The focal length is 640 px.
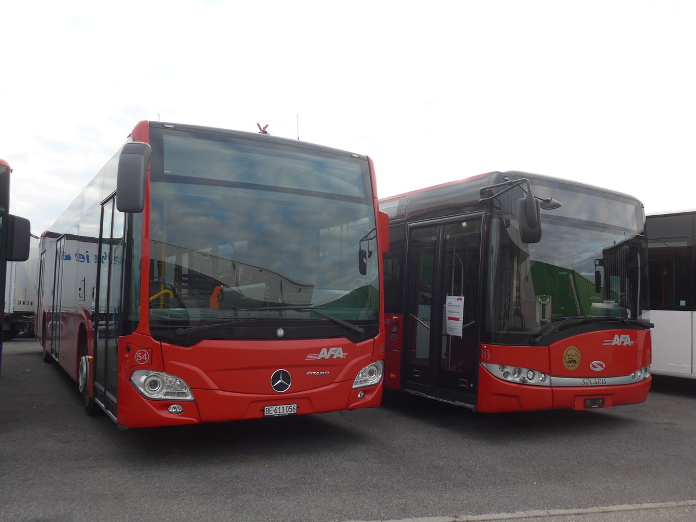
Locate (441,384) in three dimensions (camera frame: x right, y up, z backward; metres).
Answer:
(1.14, -1.51, -7.82)

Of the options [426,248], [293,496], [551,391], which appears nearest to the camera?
[293,496]

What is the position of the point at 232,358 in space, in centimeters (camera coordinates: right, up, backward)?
(-104, -87, -577)

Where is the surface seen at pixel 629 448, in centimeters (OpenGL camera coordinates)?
(300, -200, -685)

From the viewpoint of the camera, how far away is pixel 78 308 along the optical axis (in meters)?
8.38

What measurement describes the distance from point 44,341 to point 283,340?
9676 mm

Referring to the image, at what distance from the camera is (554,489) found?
530 centimetres

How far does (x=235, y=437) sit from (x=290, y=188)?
2776 mm

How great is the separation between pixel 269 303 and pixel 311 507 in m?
1.95

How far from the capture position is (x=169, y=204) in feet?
18.8

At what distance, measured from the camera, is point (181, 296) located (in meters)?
5.61

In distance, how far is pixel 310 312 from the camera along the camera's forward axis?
619 cm

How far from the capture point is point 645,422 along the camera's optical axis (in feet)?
27.3

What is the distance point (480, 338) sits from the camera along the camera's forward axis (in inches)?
283

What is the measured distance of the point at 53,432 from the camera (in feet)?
23.3

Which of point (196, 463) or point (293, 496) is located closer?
point (293, 496)

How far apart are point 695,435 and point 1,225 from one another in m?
8.08

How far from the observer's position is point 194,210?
5.80 metres

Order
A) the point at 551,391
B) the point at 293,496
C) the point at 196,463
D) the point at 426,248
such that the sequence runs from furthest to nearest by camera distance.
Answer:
the point at 426,248 → the point at 551,391 → the point at 196,463 → the point at 293,496

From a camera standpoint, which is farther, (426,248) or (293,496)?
(426,248)

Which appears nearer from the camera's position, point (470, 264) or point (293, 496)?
point (293, 496)

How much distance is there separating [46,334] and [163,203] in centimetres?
881

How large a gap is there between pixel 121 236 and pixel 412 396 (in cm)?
573
